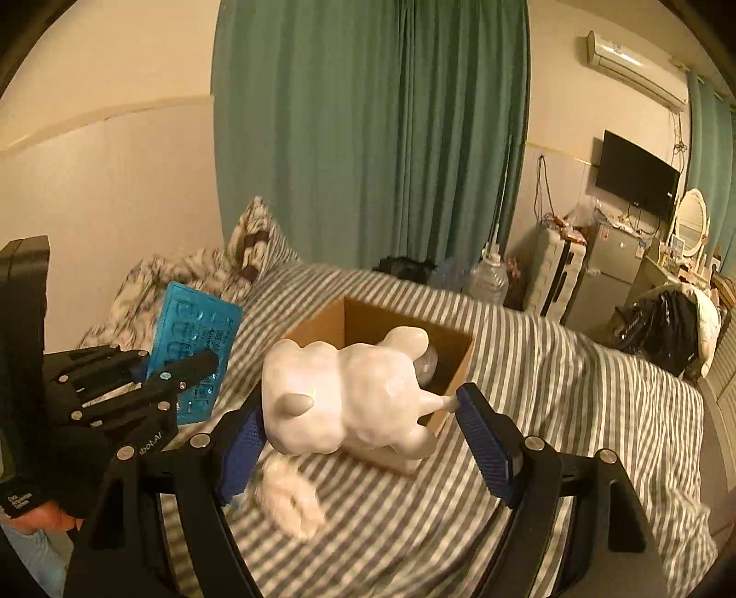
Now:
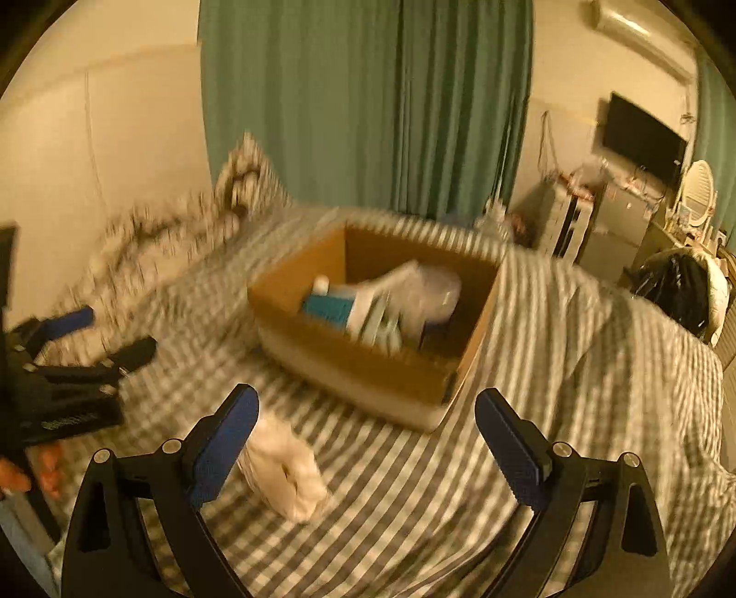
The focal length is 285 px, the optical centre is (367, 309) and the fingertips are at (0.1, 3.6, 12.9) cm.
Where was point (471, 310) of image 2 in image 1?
[447, 375]
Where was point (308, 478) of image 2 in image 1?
[310, 506]
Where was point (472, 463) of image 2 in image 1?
[441, 500]
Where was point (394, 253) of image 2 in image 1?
[386, 322]
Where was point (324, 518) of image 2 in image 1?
[321, 539]
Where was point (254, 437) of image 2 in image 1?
[268, 475]
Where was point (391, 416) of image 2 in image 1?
[377, 460]
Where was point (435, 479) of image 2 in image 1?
[409, 511]
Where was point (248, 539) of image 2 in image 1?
[261, 554]
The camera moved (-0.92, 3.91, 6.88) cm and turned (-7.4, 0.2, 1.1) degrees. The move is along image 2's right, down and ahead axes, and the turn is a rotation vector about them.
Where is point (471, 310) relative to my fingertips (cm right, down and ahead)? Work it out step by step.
In image 1: (447, 375)
Lens distortion: too large to triangulate
Depth by eye ≈ 34.4 cm
Right of the camera ≈ 13.2 cm
Down from the camera ≈ 0.2 cm
From the fingertips = (right, down, depth) - fingertips = (13.2, 0.2, 34.4) - (0.1, 3.6, 12.9) = (13.1, -3.4, 21.5) cm
Between the fingers? no
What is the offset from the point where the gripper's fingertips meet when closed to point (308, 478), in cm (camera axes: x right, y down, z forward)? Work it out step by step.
In image 1: (310, 506)
Lens distortion: too large to triangulate
Depth by eye ≈ 20.0 cm
Right of the camera ≈ -4.9 cm
Down from the camera ≈ 13.9 cm
From the fingertips = (right, down, depth) - fingertips = (-4.9, 13.9, 20.0) - (0.1, 3.6, 12.9) = (-5.0, 10.3, 7.1) cm
Between the fingers? no
